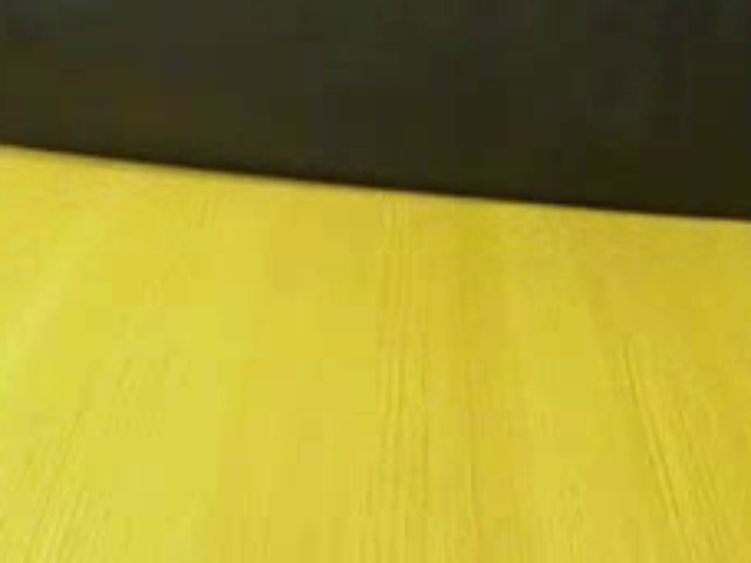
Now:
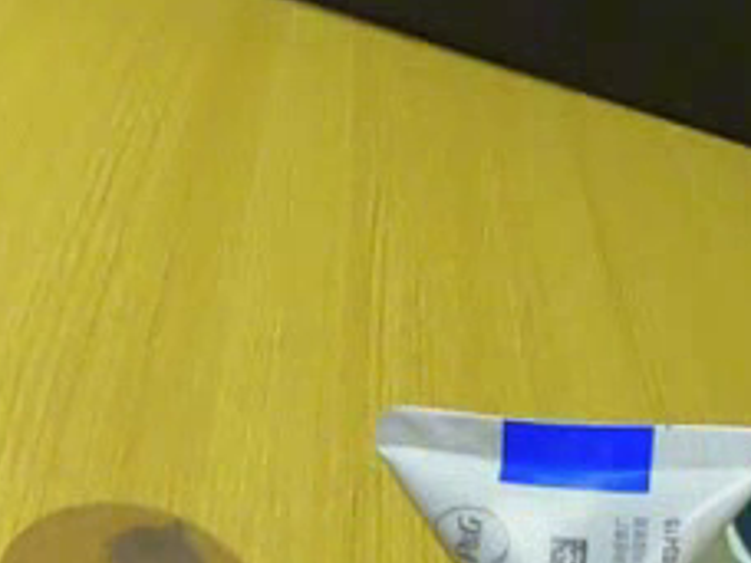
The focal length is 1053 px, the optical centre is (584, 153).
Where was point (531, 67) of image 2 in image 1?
[725, 204]
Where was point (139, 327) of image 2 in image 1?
[467, 480]
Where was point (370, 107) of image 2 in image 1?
[599, 268]
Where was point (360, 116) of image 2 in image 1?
[594, 278]
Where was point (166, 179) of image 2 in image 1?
[449, 360]
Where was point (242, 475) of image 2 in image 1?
out of view
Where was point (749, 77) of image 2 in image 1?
out of view
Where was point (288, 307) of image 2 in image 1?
[584, 443]
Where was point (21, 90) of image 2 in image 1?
[301, 311]
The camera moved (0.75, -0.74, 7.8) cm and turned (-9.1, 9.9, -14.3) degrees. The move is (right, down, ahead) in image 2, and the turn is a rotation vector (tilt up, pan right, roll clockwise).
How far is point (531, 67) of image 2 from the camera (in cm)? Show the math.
Same point in image 1: (725, 204)
Lens distortion: too large to triangulate
Estimated depth ≈ 65.4 cm
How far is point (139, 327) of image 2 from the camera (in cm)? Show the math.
Same point in image 1: (467, 480)
Lens distortion: too large to triangulate
Estimated depth ≈ 35.5 cm
